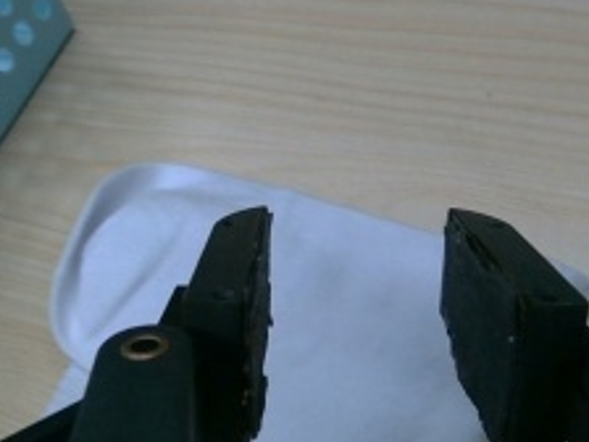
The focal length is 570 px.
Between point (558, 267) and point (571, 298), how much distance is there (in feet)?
0.358

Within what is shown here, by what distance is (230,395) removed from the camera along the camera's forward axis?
0.247 ft

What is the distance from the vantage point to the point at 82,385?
7.03 inches

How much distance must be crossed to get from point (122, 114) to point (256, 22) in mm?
69

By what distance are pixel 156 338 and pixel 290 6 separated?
20.7 centimetres

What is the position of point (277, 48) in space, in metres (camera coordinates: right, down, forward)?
(-0.007, -0.071, 0.236)

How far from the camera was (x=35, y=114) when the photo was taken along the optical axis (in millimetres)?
241

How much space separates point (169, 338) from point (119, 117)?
0.587ft

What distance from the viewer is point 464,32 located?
223 mm

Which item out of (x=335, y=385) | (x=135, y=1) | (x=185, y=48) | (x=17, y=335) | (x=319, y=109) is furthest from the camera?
(x=135, y=1)

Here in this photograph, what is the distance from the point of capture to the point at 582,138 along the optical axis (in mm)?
191

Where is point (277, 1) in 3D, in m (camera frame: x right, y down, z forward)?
(-0.007, -0.097, 0.251)

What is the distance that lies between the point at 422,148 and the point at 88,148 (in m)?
0.129

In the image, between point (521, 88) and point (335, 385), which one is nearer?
point (335, 385)

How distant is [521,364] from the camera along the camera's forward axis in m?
0.071

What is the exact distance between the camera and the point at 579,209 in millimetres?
179

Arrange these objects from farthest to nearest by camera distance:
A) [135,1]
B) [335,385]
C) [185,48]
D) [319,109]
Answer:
[135,1], [185,48], [319,109], [335,385]

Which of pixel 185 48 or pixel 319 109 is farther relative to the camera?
pixel 185 48

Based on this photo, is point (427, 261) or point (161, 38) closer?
point (427, 261)

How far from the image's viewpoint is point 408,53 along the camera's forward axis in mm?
222

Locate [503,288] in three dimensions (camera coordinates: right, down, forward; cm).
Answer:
(2.8, 0.9, 7.5)

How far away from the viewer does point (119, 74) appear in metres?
0.244

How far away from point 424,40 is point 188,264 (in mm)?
126
